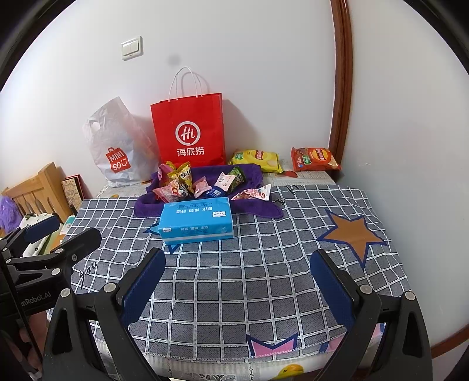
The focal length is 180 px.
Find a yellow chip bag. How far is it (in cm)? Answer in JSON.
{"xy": [267, 160], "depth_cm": 63.2}
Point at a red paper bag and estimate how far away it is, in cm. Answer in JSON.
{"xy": [188, 124], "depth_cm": 52.9}
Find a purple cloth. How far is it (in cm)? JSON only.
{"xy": [147, 205], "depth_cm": 43.2}
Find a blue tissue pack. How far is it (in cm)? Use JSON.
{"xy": [194, 220], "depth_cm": 35.7}
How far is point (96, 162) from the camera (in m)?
0.53
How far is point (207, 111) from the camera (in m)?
0.50
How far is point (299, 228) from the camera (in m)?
0.40
